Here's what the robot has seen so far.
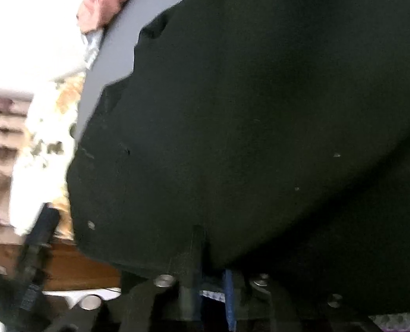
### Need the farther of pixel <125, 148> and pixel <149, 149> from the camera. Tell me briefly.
That's pixel <125, 148>.

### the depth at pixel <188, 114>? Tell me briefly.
6.2 inches, roughly.

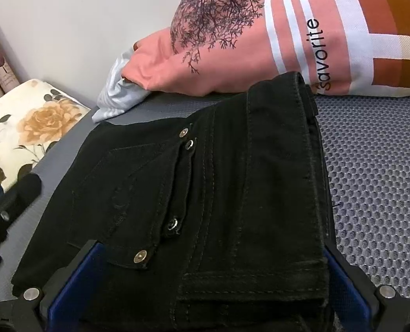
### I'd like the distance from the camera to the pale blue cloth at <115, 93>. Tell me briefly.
Estimated at 15.9 inches.

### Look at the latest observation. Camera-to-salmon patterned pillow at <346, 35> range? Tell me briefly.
About 6.5 inches.

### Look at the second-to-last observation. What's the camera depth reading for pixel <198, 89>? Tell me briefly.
Its depth is about 5.9 inches.

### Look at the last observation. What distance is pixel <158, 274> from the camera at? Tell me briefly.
It's roughly 4.5 inches from the lens.

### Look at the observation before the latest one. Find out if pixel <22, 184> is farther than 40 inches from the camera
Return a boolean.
false

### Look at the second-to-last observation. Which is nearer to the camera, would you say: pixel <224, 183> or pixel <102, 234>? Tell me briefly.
Pixel <224, 183> is the nearer one.

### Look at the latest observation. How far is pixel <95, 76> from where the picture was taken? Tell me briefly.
It's roughly 23.7 inches from the lens.

